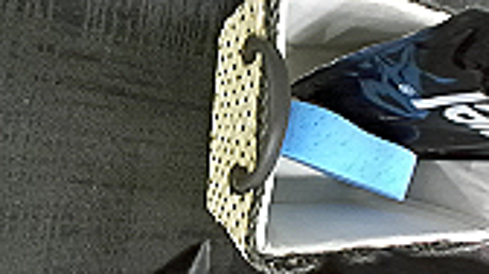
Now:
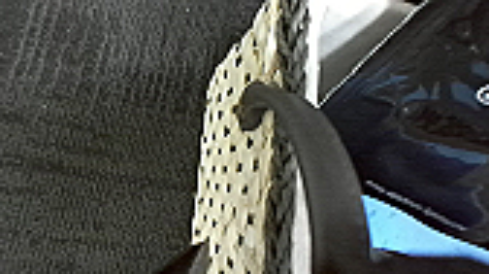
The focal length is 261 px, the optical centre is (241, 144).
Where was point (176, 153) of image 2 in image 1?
[198, 84]
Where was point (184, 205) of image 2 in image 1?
[205, 120]
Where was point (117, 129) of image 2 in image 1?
[158, 67]
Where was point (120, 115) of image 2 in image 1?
[159, 56]
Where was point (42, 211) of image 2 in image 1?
[116, 120]
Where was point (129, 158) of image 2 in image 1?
[167, 88]
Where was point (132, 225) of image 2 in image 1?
[172, 132]
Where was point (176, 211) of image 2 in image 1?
[199, 124]
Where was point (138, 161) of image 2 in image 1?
[173, 90]
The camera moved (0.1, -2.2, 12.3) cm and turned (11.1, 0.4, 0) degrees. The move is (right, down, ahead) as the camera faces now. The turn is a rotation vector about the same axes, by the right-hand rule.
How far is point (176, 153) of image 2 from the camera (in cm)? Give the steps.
In image 1: (198, 84)
Lens distortion: small
With the camera's turn undone = (198, 84) rotated by (-11.1, -0.4, 0) degrees = (197, 136)
Disparity in x = 197 - 176 = 21 px
Pixels from centre = 197 - 241 = -44 px
Depth = (focal length * move right - pixels from centre * move ahead) / disparity = (261 * 0.1 - (-44) * 12.3) / 21 = (26.1 - (-541.2)) / 21 = 567.3 / 21 = 27.0 cm
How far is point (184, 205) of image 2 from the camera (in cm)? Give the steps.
In image 1: (205, 120)
Lens distortion: small
With the camera's turn undone = (205, 120) rotated by (-11.1, -0.4, 0) degrees = (203, 171)
Disparity in y = 171 - 205 = -34 px
Pixels from centre = 171 - 144 = 27 px
Depth = (focal length * move down - pixels from centre * move ahead) / disparity = (261 * (-2.2) - 27 * 12.3) / (-34) = (-574.2 - 332.1) / (-34) = -906.3 / (-34) = 26.7 cm
